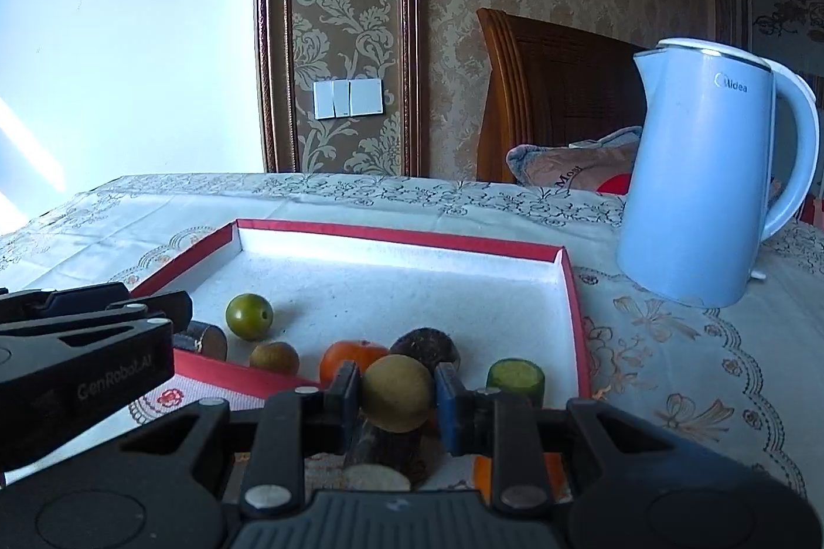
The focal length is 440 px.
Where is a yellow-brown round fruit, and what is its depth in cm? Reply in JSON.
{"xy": [394, 384], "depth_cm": 13.0}
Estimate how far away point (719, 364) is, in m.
0.250
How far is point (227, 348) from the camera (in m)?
0.276
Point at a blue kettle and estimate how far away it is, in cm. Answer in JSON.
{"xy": [697, 215], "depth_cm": 31.1}
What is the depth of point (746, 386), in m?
0.226
